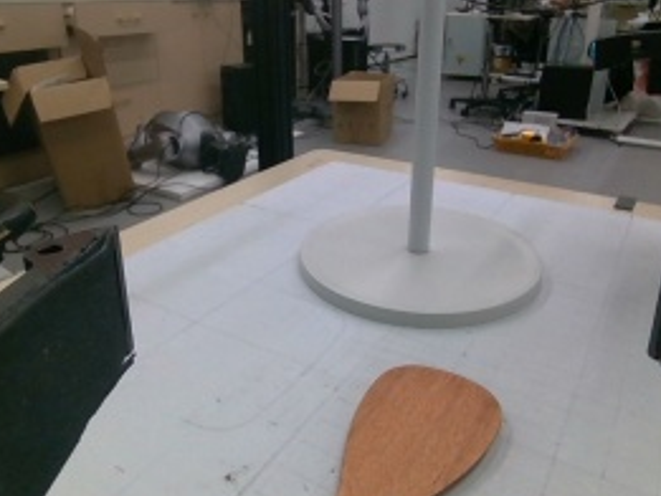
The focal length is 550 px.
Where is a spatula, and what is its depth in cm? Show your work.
Pixel: (416, 441)
Edge pixels: (348, 437), (474, 465)
Span in pixels = √((474 - 348)² + (465 - 437)²) = 129 px
Actual span ≈ 6.6 cm
Depth = focal length · actual span / span in pixels = 550 · 6.6 / 129 = 28.1 cm
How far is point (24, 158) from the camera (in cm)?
259.7
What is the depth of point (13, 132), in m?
2.539
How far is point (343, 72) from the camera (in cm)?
413.8
